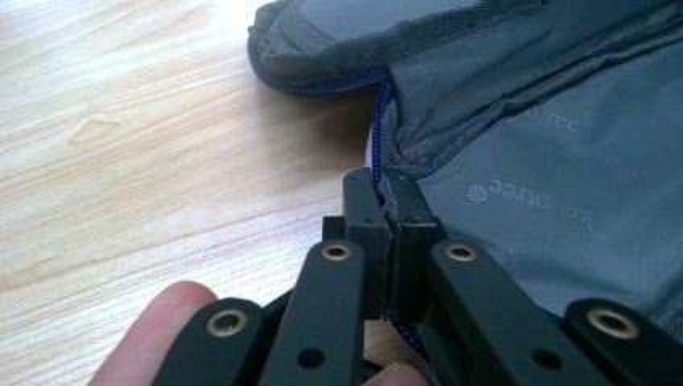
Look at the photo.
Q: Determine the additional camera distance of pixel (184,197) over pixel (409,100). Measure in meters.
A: Around 0.028 metres, I think.
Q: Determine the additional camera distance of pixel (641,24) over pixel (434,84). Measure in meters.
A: Around 0.038 metres, I think.
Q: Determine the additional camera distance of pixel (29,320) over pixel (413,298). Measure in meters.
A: Around 0.037 metres, I think.
